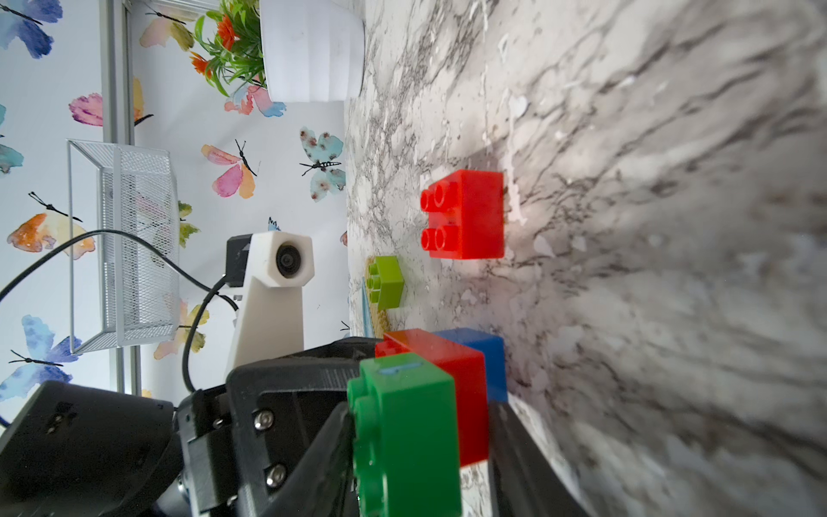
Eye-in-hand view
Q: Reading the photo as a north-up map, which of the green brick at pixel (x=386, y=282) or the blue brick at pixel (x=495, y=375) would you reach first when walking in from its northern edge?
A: The green brick.
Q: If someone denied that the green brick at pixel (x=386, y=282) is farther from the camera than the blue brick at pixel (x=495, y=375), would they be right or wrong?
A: Wrong.
